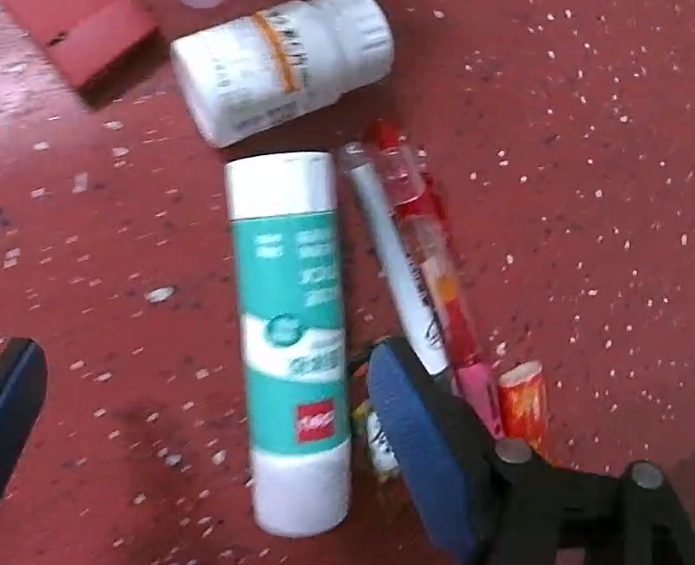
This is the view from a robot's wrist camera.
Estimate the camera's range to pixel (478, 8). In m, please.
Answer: 0.181 meters or so.
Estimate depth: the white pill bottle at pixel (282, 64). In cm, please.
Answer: The white pill bottle at pixel (282, 64) sits about 12.8 centimeters away.
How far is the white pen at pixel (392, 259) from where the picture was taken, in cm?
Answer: It's roughly 17.2 centimeters from the lens.
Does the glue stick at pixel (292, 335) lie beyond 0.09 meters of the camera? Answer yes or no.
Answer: Yes
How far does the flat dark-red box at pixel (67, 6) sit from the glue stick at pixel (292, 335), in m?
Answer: Roughly 0.124 meters.
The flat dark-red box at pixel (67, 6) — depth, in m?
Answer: Somewhere near 0.129 meters.
